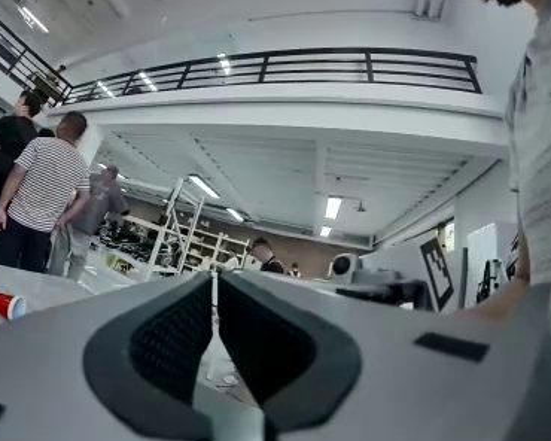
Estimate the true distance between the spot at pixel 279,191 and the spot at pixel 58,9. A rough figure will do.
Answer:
847 centimetres.
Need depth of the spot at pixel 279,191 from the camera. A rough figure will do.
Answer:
470 centimetres.
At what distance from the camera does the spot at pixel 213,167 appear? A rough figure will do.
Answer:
393 centimetres.
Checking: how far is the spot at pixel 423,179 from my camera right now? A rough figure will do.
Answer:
327 centimetres.
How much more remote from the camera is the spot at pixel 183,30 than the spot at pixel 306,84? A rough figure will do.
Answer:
127 centimetres.
